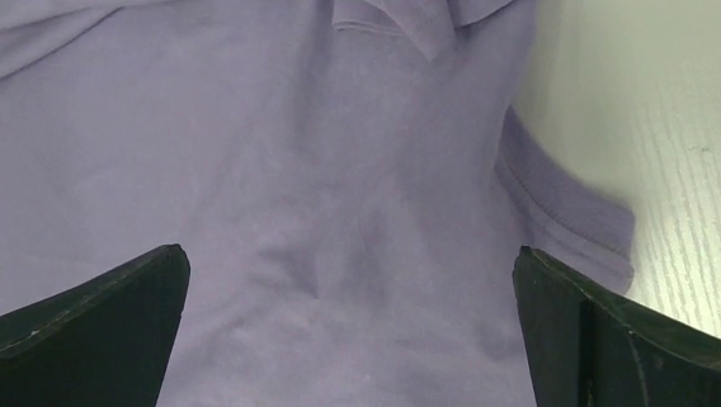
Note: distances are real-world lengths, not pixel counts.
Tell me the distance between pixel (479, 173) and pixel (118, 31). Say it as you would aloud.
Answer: Twenty-two centimetres.
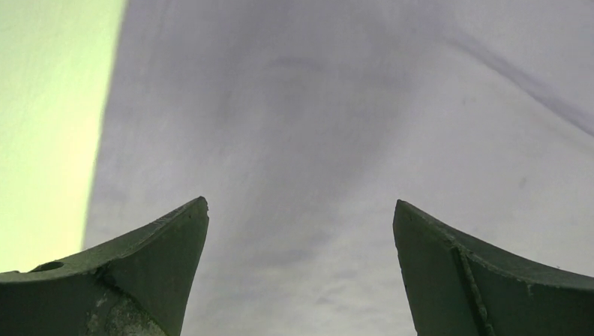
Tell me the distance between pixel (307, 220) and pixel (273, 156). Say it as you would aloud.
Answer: Six centimetres.
